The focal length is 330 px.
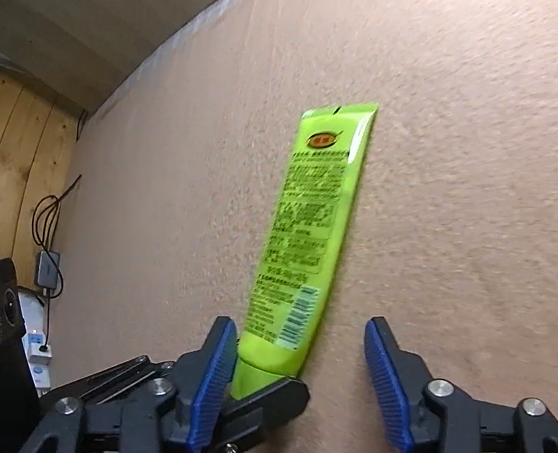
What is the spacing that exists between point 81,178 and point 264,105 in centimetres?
44.3

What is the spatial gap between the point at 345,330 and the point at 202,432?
8.3cm

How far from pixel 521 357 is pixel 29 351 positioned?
2.238 feet

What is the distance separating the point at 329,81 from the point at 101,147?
42.1 cm

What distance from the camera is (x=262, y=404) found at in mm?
109

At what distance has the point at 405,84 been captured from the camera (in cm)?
14.5

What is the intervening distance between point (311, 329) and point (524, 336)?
0.299ft

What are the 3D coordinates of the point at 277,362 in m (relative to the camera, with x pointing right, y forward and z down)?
(-0.001, 0.137, 0.060)

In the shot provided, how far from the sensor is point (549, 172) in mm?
94

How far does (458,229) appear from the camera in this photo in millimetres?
116

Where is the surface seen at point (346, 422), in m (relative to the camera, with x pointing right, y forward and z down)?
(0.029, 0.125, 0.088)

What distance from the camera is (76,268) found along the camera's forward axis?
0.41m

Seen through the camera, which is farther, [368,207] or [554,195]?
[368,207]

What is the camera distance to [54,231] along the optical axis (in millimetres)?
569

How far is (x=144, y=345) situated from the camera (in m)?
0.24

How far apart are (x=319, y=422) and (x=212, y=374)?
7.7 centimetres

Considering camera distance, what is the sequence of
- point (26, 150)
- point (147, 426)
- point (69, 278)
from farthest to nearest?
point (26, 150) > point (69, 278) > point (147, 426)

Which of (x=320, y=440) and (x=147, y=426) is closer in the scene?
(x=147, y=426)

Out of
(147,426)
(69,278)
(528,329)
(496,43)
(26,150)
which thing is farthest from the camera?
(26,150)

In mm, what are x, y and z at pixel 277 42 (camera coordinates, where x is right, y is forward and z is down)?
(-3, 222, -141)

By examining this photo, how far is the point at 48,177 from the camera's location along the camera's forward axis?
570 mm

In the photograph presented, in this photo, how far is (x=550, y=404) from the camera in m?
0.07

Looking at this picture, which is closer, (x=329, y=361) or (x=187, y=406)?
(x=187, y=406)
